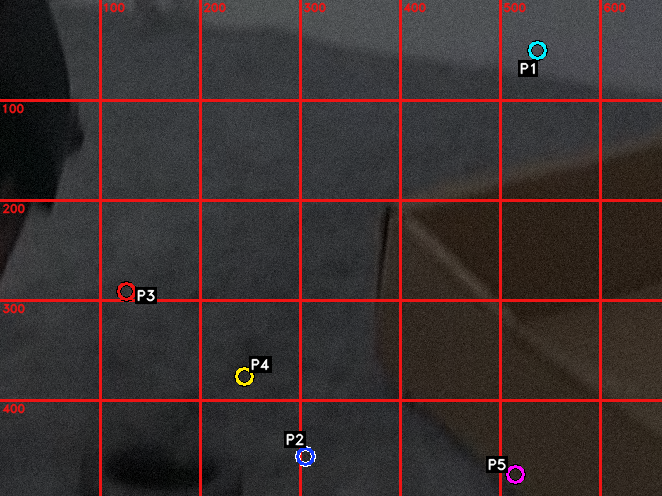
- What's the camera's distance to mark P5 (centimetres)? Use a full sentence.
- The distance between the camera and mark P5 comes out to 20.1 centimetres.
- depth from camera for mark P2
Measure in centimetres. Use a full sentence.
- The distance between the camera and mark P2 comes out to 21.6 centimetres.
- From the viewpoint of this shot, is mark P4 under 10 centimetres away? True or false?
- False
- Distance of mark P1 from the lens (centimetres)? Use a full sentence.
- Mark P1 has a depth from the camera of 42.8 centimetres.
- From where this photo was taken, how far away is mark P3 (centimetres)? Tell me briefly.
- The camera is separated from mark P3 by 27.6 centimetres.
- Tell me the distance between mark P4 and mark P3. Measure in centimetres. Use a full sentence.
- The Euclidean distance from mark P4 to mark P3 measures 5.3 centimetres.
